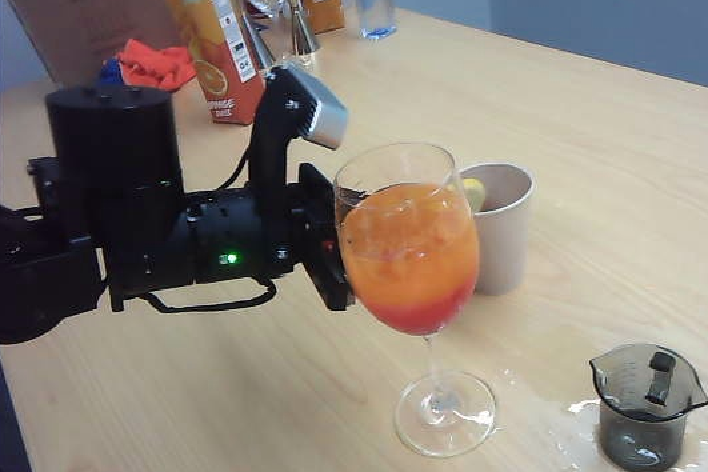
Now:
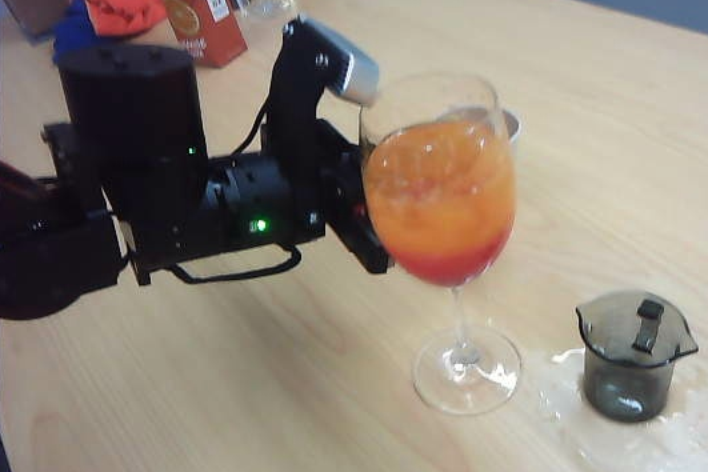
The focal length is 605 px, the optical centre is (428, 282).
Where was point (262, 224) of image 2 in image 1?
moved
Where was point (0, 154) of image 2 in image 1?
hidden
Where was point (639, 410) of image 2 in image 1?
[655, 461]
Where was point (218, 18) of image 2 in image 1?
[244, 79]
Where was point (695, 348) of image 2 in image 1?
[706, 401]
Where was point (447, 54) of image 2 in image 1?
[461, 109]
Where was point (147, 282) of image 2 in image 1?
moved
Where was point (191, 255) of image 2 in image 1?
moved
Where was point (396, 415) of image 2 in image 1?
[417, 466]
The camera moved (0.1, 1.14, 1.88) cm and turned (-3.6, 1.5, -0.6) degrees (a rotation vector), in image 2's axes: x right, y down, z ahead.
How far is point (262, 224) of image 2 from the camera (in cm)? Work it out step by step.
In image 1: it moved, so can't triangulate
Estimated depth ≈ 34.1 cm
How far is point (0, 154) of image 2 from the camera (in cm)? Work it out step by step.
In image 1: hidden, so can't triangulate
Estimated depth ≈ 72.0 cm
